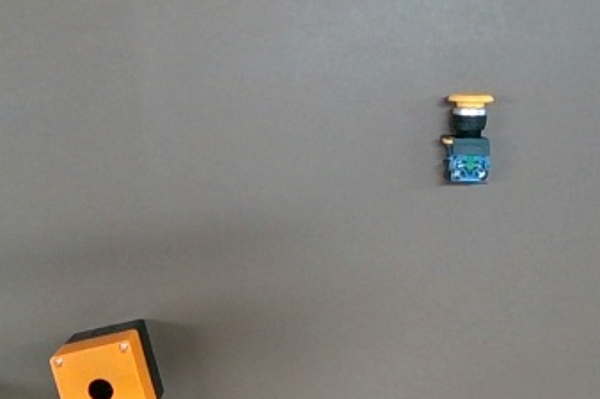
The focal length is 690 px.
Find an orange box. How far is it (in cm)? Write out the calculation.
Pixel: (105, 373)
Opposite edges: (59, 392), (157, 368)
Span in pixels = √((157 − 59)² + (392 − 368)²) = 101 px
Physical span ≈ 8.6 cm
Depth = focal length × physical span ÷ span in pixels = 690 × 8.6 ÷ 101 = 58.8 cm
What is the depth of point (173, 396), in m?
0.657
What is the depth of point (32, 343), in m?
0.649
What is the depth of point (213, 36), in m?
0.611
